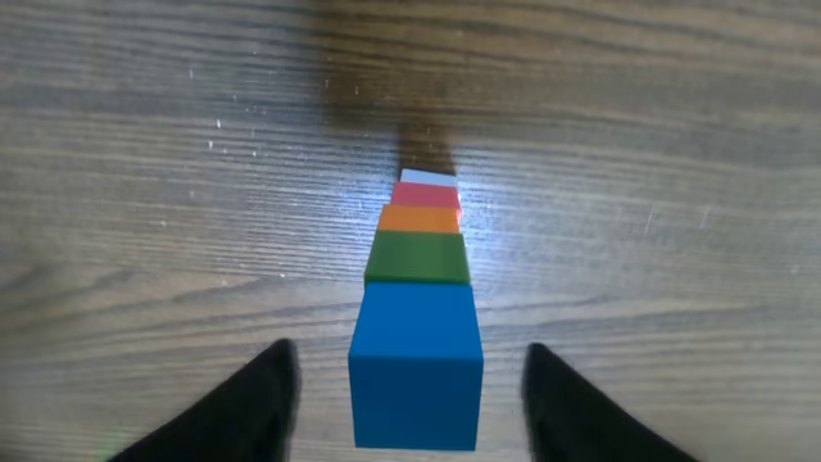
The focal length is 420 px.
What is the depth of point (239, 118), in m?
0.191
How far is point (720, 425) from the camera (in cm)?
25.6
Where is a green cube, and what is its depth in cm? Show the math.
Position in the image: (414, 257)
Edges: (370, 257), (466, 258)
Size in pixels = sqrt((466 - 370)^2 + (258 - 257)^2) = 96 px
Real size ≈ 2.5 cm
Distance = focal length * real size / size in pixels = 420 * 2.5 / 96 = 10.9 cm
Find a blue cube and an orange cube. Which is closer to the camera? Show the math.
Blue cube: pixel (414, 357), depth ≈ 7.7 cm
Orange cube: pixel (408, 218), depth ≈ 13.2 cm
Depths: 7.7 < 13.2
Closer: blue cube
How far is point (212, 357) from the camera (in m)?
0.248
